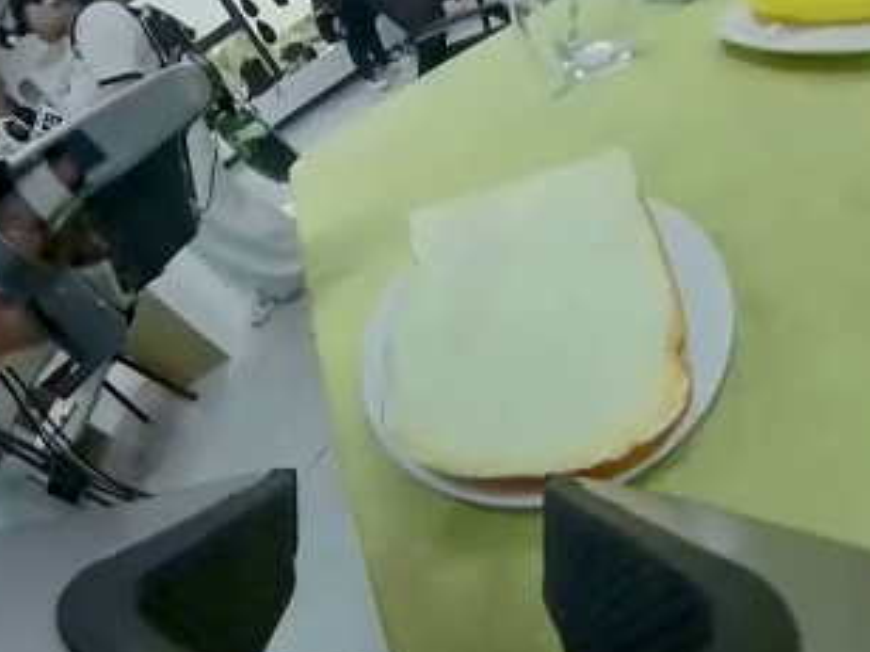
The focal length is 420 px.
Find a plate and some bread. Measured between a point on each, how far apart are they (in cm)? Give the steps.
Plate: at (701, 278), depth ≈ 14.0 cm
Bread: at (543, 379), depth ≈ 15.0 cm
Gap across the image ≈ 7.0 cm
Depth gap = 15.0 - 14.0 = 1.0 cm
Distance = √(gap across the image² + depth gap²) = √(7.0² + 1.0²) = 7.1 cm
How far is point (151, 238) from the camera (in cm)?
23.1
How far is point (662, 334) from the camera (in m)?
0.136
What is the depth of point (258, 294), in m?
1.818
